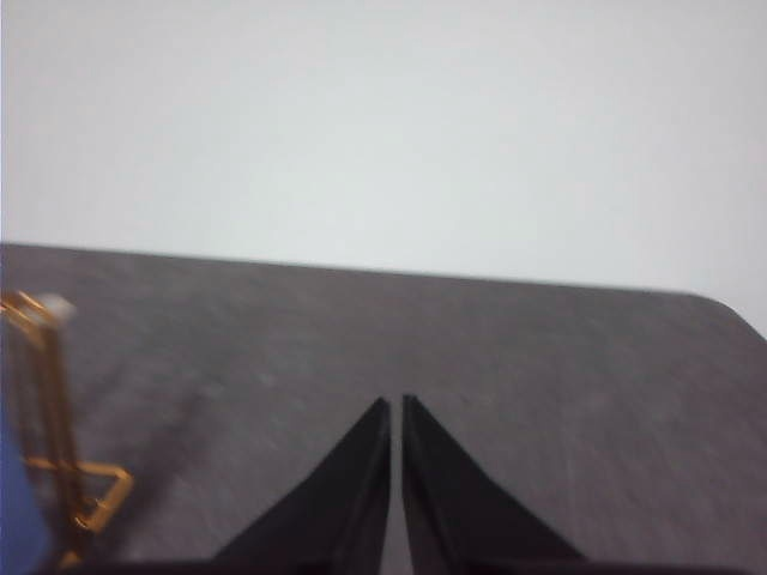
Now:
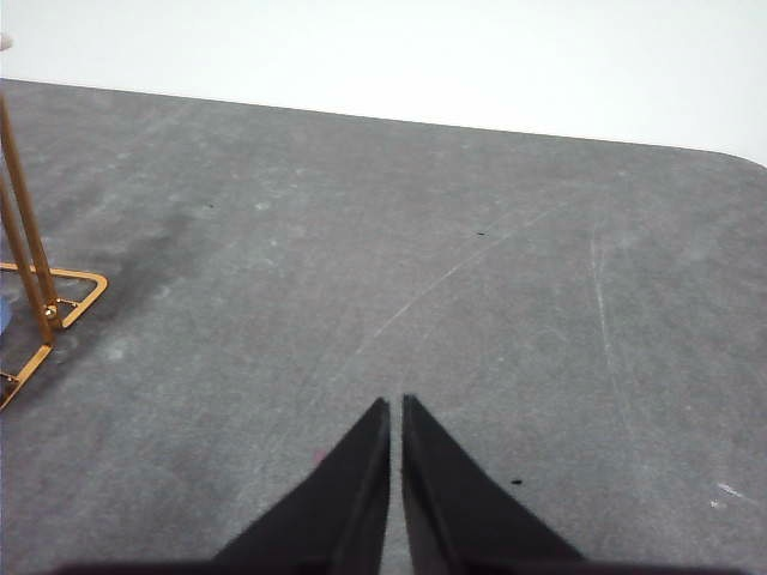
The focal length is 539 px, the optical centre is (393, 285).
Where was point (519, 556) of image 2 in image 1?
on the gripper
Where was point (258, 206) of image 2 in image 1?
[264, 380]
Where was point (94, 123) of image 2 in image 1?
[119, 294]
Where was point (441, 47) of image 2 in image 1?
[427, 212]
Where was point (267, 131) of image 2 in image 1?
[274, 292]
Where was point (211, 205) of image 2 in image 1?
[222, 381]
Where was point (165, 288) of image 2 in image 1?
[180, 480]
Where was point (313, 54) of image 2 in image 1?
[314, 220]
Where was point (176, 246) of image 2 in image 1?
[190, 431]
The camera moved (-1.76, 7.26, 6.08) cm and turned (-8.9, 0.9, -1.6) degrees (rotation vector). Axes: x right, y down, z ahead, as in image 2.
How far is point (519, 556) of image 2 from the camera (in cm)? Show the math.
Match in image 1: it moves with the camera, so can't triangulate
Estimated depth ≈ 6.7 cm
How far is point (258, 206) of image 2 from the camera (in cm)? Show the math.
Match in image 1: (264, 380)
Lens distortion: small
Without the rotation = (264, 380) rotated by (8.9, -0.9, 1.6) degrees = (256, 292)
Disparity in y = 292 − 206 = 86 px
Pixels from centre = 292 − 285 = 7 px
Depth = (focal length × move down − pixels from centre × move ahead) ÷ disparity = (539 × 7.26 − 7 × 6.08) ÷ 86 = (3913.14 − 42.56) ÷ 86 = 3870.58 ÷ 86 = 45.0 cm
